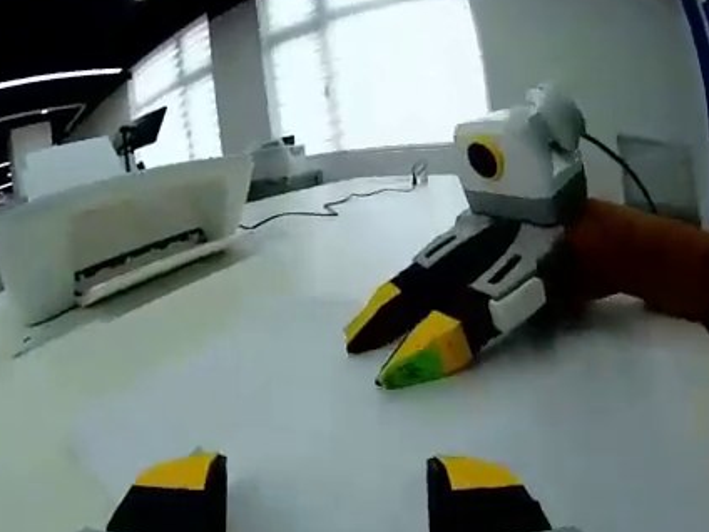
**Question:** Would you say the spot at pixel (x=480, y=226) or the spot at pixel (x=86, y=194) is farther from the camera?
1. the spot at pixel (x=86, y=194) 2. the spot at pixel (x=480, y=226)
**Answer:** 1. the spot at pixel (x=86, y=194)

**Question:** If I'm looking through this camera, how far away is the spot at pixel (x=599, y=402)?
1. 5 cm 2. 8 cm 3. 13 cm 4. 22 cm
**Answer:** 3. 13 cm

**Question:** what is distance of the spot at pixel (x=365, y=519) to the camera
1. 6 cm 2. 10 cm
**Answer:** 2. 10 cm

